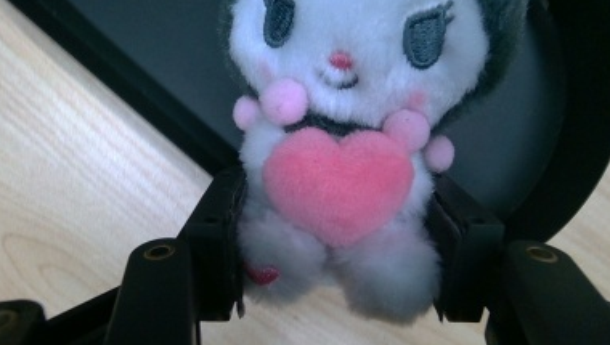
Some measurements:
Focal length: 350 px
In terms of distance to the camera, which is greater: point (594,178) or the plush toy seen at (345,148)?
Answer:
point (594,178)
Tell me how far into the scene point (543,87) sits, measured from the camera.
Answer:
about 6.3 in
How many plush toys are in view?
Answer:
One
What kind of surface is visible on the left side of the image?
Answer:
Light wood-grain surface
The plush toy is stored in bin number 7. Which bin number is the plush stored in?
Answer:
Bin 7
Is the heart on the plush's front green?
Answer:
No, the heart on the plush's front is pink.
